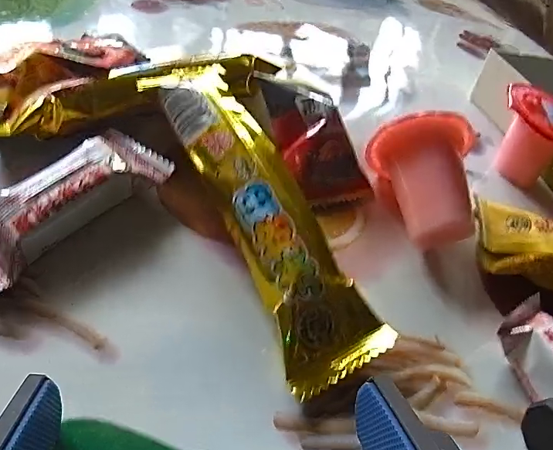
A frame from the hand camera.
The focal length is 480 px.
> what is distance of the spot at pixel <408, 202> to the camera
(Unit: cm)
17.4
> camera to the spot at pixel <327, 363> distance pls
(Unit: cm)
13.3
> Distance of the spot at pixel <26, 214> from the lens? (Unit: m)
0.133
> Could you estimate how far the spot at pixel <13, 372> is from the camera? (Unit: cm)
11.6
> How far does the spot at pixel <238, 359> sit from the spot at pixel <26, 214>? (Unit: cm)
7.9
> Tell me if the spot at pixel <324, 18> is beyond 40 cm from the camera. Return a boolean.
False
